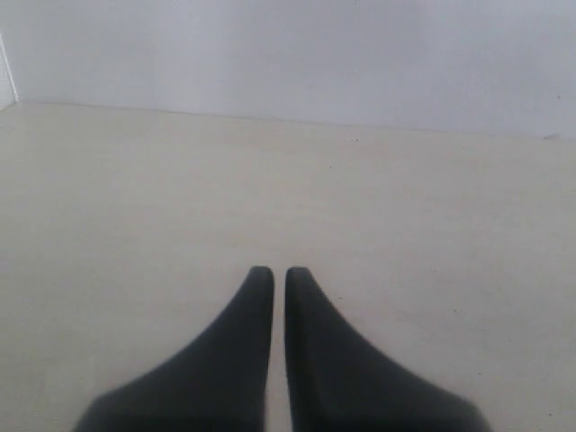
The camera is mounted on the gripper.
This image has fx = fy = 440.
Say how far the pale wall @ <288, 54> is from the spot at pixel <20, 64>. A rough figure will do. 39 centimeters
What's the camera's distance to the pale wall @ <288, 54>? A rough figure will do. 62 centimeters
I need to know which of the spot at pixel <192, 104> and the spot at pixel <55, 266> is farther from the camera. the spot at pixel <192, 104>
